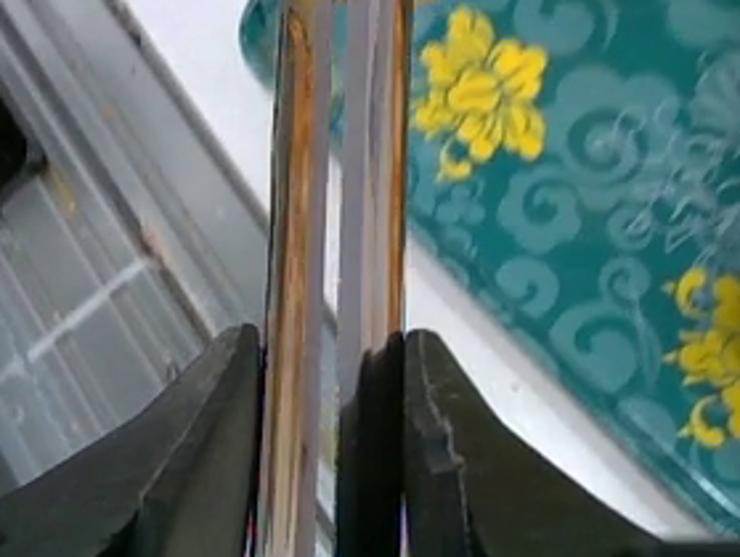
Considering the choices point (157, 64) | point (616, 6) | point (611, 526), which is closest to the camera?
point (611, 526)

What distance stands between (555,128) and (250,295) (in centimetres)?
12.8

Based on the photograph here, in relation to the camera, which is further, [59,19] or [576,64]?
[59,19]

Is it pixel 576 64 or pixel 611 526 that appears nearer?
pixel 611 526

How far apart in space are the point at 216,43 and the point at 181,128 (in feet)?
0.120

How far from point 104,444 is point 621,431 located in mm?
250

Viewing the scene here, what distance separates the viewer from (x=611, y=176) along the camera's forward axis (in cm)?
34.5

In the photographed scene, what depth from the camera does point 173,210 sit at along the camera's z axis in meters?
0.409

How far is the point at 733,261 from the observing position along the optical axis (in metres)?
0.328

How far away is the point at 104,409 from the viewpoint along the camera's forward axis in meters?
0.400

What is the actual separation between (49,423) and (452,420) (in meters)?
0.328

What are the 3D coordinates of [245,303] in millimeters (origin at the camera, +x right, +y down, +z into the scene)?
(-47, 9, 391)

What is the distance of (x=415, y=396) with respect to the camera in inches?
4.69

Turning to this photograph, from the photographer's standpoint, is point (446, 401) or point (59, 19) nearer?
point (446, 401)

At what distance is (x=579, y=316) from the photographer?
1.119 feet

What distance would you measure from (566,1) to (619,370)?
129 millimetres

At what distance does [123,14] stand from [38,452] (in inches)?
7.18

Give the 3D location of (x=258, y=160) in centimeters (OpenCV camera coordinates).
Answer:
(-4.2, -4.5, 39.3)

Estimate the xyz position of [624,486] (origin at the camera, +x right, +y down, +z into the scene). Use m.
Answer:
(0.081, 0.066, 0.332)

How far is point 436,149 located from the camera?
1.204 ft

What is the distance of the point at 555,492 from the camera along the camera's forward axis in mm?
90

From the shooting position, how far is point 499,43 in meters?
0.365

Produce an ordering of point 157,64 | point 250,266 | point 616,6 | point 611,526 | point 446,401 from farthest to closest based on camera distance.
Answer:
point 157,64
point 250,266
point 616,6
point 446,401
point 611,526
